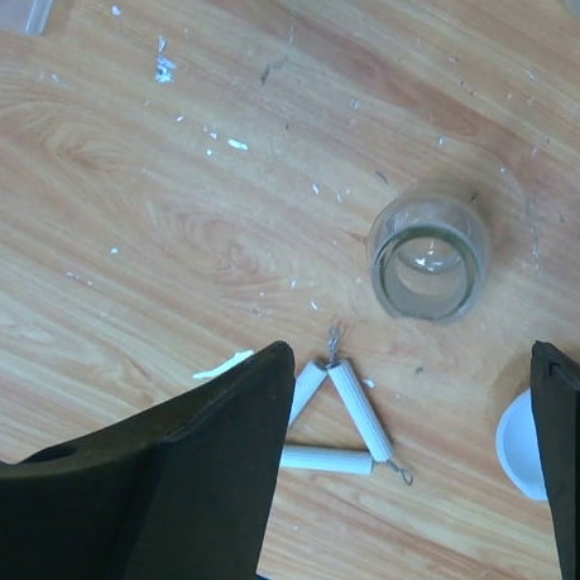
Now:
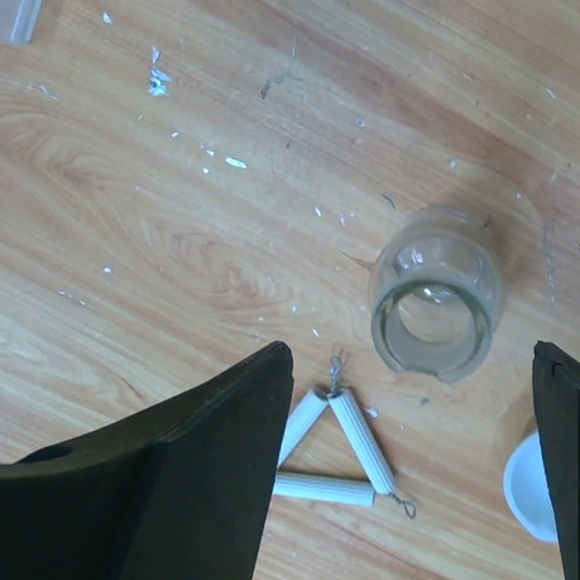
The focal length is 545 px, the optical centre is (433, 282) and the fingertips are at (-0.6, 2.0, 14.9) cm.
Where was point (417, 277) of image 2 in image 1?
[414, 226]
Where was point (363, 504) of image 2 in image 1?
[362, 474]
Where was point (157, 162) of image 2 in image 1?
[162, 145]
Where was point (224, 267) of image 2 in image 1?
[226, 244]
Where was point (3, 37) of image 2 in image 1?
[17, 29]
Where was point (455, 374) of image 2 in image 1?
[448, 319]
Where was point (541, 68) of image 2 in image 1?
[520, 51]
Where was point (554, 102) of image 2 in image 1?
[532, 82]
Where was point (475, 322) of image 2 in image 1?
[466, 271]
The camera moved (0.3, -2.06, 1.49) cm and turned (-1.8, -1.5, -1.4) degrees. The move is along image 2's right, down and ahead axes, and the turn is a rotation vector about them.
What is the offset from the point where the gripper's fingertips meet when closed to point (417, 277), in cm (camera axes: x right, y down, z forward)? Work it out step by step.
In image 1: (414, 226)
Lens distortion: small
With the camera's turn undone = (414, 226) rotated by (1.8, 1.5, 1.4) degrees = (430, 208)
Parallax in y = 208 − 277 = -69 px
Pixels from centre = 208 − 282 = -74 px
Depth = (focal length × move down − pixels from centre × move ahead) ÷ parallax = (545 × (-2.06) − (-74) × 1.49) ÷ (-69) = (-1122.7 − (-110.26)) ÷ (-69) = -1012.44 ÷ (-69) = 14.7 cm
Right of the camera = (x − centre x) × depth ÷ focal length = (417 − 433) × 14.7 ÷ 545 = -0.4 cm
Down from the camera = (y − centre y) × depth ÷ focal length = (277 − 282) × 14.7 ÷ 545 = -0.1 cm
Offset = (right, down, depth) − fingertips = (-0.4, -0.1, 14.7) − (-0.6, 2.0, 14.9) = (0.2, -2.1, -0.2) cm
Between the fingers? maybe
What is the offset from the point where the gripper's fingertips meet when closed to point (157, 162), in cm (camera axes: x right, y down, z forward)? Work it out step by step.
In image 1: (162, 145)
Lens distortion: small
With the camera's turn undone = (162, 145) rotated by (1.8, 1.5, 1.4) degrees = (181, 122)
Parallax in y = 122 − 162 = -40 px
Pixels from centre = 122 − 282 = -160 px
Depth = (focal length × move down − pixels from centre × move ahead) ÷ parallax = (545 × (-2.06) − (-160) × 1.49) ÷ (-40) = (-1122.7 − (-238.4)) ÷ (-40) = -884.3 ÷ (-40) = 22.1 cm
Right of the camera = (x − centre x) × depth ÷ focal length = (157 − 433) × 22.1 ÷ 545 = -11.2 cm
Down from the camera = (y − centre y) × depth ÷ focal length = (162 − 282) × 22.1 ÷ 545 = -4.9 cm
Offset = (right, down, depth) − fingertips = (-11.2, -4.9, 22.1) − (-0.6, 2.0, 14.9) = (-10.6, -6.9, 7.2) cm
Between the fingers? no
